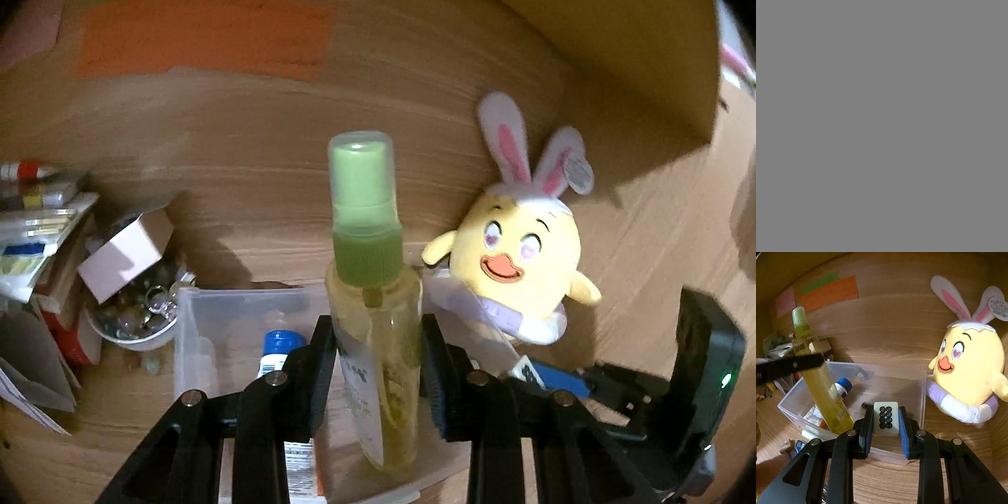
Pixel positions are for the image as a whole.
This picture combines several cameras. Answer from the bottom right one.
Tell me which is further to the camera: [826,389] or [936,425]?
[936,425]

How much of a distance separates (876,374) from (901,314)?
150 millimetres

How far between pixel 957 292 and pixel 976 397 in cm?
19.0

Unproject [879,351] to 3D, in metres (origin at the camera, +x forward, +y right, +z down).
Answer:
(0.322, -0.006, -0.072)

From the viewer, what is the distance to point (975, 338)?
125 millimetres

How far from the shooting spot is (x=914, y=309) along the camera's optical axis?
0.752 feet

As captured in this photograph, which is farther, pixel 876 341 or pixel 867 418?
pixel 876 341

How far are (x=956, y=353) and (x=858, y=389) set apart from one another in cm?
23.2

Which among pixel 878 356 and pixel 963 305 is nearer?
pixel 963 305

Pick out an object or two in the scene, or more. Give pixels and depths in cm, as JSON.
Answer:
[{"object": "box", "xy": [922, 392], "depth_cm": 17.7}, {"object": "bottle", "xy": [820, 378], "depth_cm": 13.7}, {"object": "white mahjong tile", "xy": [886, 416], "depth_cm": 10.8}, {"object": "blue-capped tube", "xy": [842, 386], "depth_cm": 25.4}]

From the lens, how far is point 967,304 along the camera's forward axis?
0.569ft

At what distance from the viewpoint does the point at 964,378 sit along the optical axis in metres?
0.140

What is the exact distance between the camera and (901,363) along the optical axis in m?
0.328

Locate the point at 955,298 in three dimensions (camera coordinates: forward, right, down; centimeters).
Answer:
(15.5, 13.7, -15.2)

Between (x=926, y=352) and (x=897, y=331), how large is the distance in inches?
3.57

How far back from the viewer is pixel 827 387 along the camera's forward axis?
0.474ft

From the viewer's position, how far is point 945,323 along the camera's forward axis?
227 millimetres

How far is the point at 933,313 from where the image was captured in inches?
8.73
